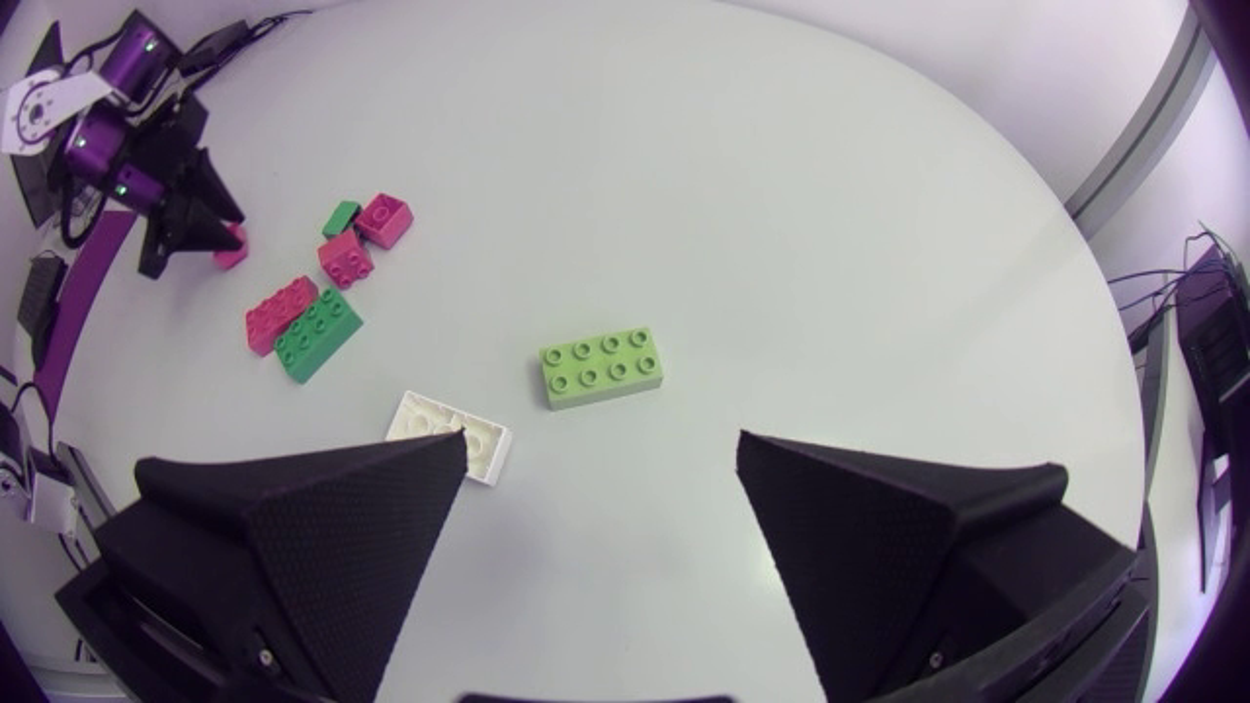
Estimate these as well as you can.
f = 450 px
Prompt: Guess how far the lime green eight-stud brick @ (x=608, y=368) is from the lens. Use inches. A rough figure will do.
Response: That's 9 in.

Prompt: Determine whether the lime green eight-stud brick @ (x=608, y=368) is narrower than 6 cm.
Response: yes

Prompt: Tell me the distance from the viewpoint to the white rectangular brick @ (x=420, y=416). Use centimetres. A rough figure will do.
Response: Depth: 22 cm.

